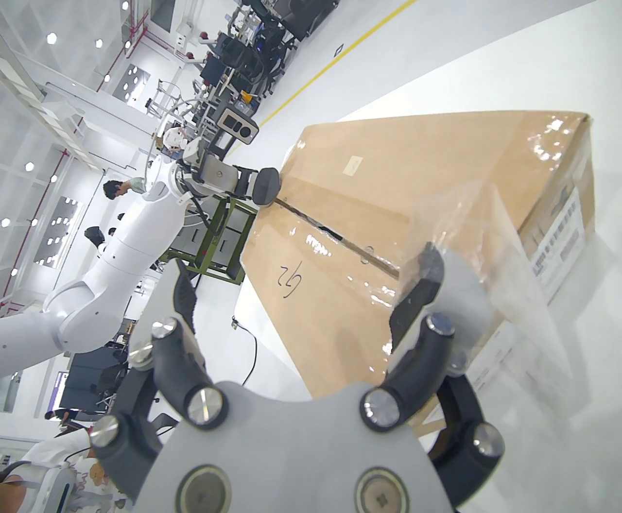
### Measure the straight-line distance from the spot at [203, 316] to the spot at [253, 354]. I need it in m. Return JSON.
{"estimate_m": 1.277}

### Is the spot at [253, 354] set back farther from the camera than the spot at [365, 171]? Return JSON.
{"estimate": true}

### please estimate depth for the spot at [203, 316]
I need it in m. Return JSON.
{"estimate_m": 2.655}

